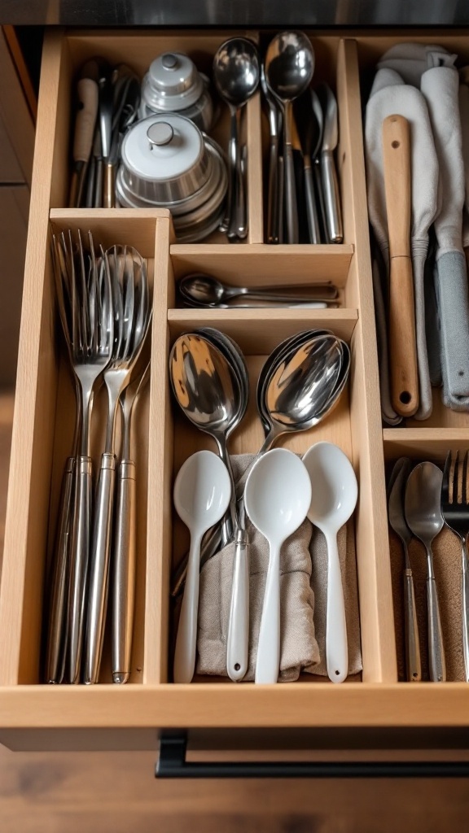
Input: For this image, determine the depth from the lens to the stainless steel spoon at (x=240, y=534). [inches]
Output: 22.9 inches.
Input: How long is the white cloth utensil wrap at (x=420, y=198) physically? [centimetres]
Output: 19.1 centimetres.
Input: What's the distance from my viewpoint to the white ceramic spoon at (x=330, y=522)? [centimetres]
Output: 59.5 centimetres.
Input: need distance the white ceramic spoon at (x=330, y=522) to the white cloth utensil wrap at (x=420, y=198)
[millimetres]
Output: 185 millimetres.
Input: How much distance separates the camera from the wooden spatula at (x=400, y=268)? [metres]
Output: 0.620 metres.
